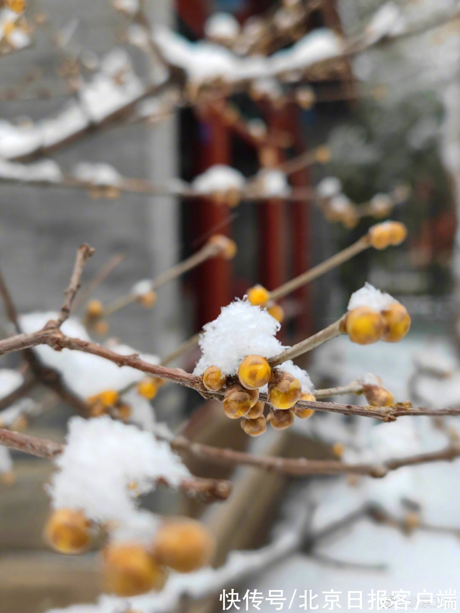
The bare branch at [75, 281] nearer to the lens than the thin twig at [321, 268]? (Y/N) Y
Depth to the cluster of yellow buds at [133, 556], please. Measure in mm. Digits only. 81
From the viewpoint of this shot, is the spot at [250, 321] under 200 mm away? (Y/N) Y
